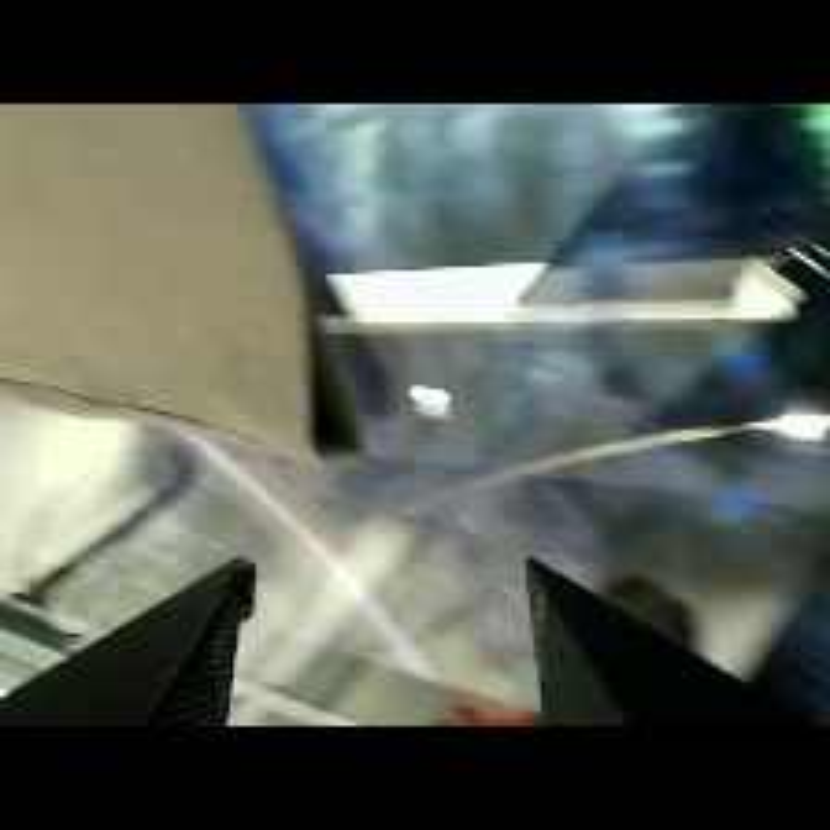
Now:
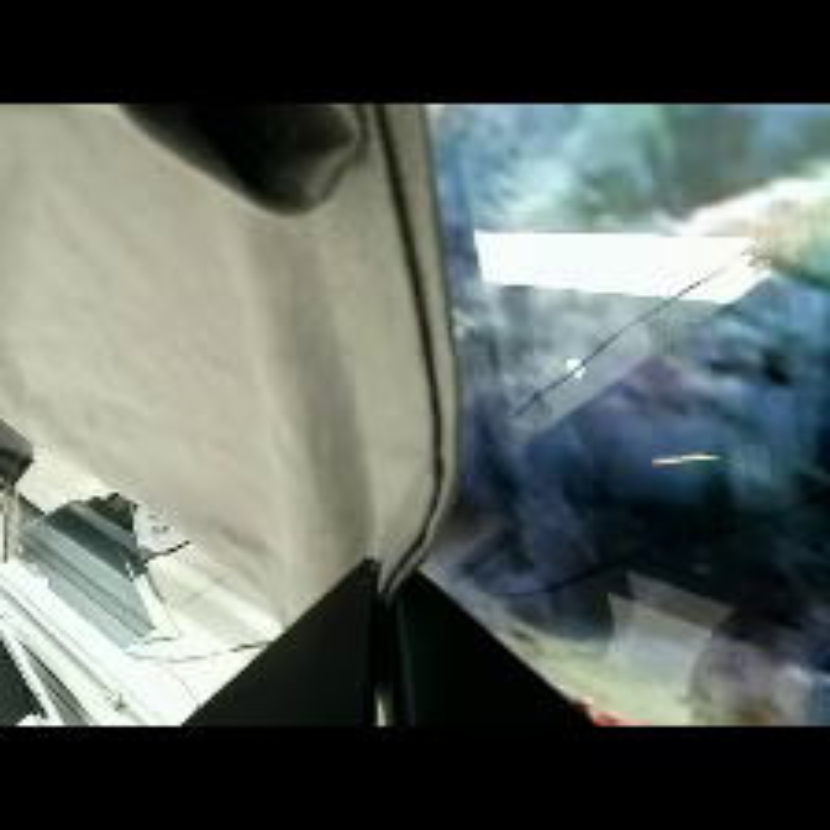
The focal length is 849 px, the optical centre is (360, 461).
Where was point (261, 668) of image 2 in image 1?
on the gripper
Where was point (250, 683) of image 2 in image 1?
on the gripper
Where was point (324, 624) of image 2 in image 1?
on the gripper
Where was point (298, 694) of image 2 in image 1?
on the gripper
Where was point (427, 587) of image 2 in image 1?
on the gripper
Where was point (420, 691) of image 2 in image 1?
on the gripper
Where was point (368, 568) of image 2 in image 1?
on the gripper
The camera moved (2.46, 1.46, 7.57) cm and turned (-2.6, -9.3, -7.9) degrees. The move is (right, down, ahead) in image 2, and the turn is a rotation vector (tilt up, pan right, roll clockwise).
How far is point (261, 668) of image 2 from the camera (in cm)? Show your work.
Same point in image 1: it moves with the camera, so can't triangulate
Estimated depth ≈ 11.6 cm
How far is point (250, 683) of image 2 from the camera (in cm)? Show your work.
Same point in image 1: it moves with the camera, so can't triangulate
Estimated depth ≈ 11.2 cm
